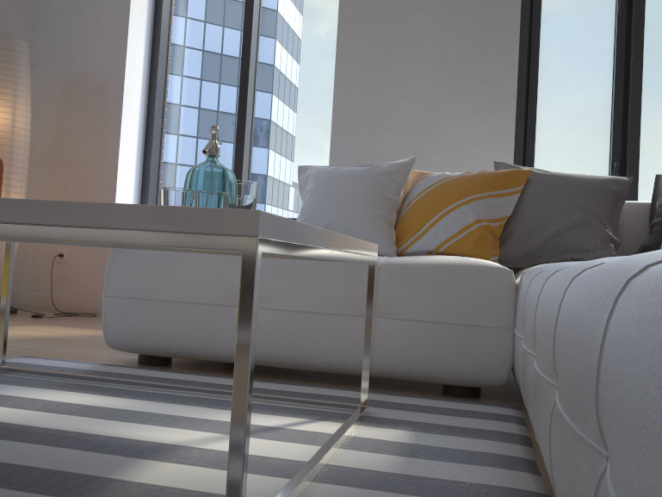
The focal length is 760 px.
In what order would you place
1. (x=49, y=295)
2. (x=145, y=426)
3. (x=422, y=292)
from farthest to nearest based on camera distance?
(x=49, y=295), (x=422, y=292), (x=145, y=426)

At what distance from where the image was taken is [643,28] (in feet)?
14.2

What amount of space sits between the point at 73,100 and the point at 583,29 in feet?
10.1

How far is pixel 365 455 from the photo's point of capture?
153 centimetres

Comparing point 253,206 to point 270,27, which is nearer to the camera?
point 253,206

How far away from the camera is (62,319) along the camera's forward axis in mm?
4057

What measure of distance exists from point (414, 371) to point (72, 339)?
5.24ft

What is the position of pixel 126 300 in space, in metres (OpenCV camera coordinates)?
(-0.68, 0.17, 2.53)

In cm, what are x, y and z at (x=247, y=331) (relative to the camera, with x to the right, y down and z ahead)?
(-10, 10, 93)

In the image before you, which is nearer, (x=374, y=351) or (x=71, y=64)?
(x=374, y=351)

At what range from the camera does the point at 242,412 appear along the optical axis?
927 millimetres

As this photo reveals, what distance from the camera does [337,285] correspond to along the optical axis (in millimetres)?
2393

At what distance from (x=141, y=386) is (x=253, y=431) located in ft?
1.81

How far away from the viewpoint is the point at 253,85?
487 centimetres

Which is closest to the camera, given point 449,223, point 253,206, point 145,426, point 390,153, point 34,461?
point 34,461

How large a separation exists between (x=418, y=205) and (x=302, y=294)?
0.82 metres

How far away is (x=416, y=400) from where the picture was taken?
7.27 ft

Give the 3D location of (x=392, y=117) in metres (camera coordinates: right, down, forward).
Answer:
(0.34, -0.73, 4.24)

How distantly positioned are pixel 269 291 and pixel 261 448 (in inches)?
37.2

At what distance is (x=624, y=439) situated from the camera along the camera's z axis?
0.52 m

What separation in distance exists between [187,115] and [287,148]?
0.73 meters

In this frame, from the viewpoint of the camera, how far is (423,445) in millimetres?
1651

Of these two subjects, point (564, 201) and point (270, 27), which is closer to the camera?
point (564, 201)
